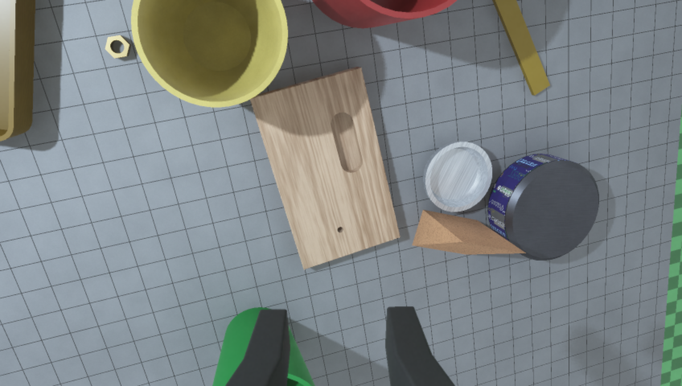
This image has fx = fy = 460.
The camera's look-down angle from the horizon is 69 deg.
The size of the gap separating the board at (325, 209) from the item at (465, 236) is 18 mm.
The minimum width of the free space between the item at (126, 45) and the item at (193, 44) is 26 mm.
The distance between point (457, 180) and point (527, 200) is 56 mm.
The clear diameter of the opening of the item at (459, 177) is 49 mm.
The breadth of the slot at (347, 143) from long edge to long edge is 17 mm.
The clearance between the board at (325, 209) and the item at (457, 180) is 28 mm.
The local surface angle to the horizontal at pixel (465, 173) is 0 deg.
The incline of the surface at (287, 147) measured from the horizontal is 0 deg.
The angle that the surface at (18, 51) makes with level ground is 89 deg.
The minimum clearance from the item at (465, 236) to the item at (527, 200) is 8 mm.
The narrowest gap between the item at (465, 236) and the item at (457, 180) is 6 mm.
